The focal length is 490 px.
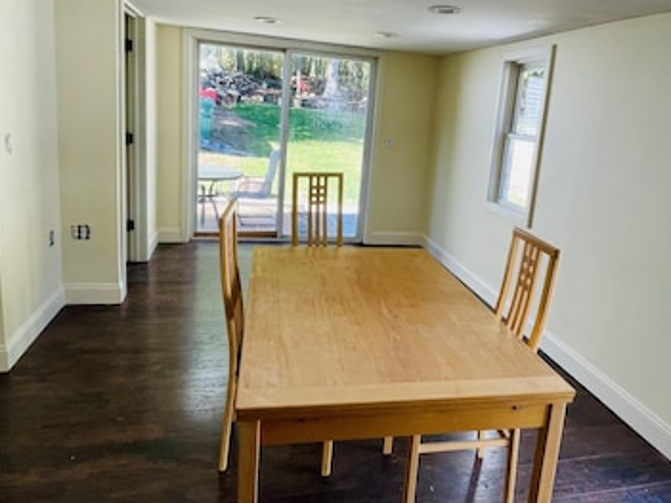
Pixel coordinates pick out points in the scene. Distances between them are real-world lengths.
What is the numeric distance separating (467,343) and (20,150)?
2.60 meters

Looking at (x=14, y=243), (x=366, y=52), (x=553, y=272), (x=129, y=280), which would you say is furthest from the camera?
(x=366, y=52)

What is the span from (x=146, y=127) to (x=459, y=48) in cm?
292

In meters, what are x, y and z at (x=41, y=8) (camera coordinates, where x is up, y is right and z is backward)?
(1.44, -1.71, -2.87)

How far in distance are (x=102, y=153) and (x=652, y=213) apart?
133 inches

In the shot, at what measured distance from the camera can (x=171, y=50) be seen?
15.1 ft

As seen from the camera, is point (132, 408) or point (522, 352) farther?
point (132, 408)

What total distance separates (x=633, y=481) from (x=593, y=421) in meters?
0.42

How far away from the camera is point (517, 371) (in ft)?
4.93

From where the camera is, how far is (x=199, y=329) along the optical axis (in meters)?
3.39

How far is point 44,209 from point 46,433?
4.83 ft

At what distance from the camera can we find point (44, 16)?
9.63 feet

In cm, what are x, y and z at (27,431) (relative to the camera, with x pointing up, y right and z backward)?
(-77, -134, -237)

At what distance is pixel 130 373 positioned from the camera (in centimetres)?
284

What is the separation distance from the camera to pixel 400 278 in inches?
90.4

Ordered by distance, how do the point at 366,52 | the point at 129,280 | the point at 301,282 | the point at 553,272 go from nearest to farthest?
the point at 553,272, the point at 301,282, the point at 129,280, the point at 366,52

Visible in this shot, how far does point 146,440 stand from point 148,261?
2.58m

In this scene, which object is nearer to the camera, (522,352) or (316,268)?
(522,352)

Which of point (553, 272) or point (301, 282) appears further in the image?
point (301, 282)

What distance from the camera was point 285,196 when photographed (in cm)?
533

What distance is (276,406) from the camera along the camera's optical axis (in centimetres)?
129

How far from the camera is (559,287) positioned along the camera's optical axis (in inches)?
122

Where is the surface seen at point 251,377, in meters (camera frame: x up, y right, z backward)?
(-0.34, -0.22, -1.42)
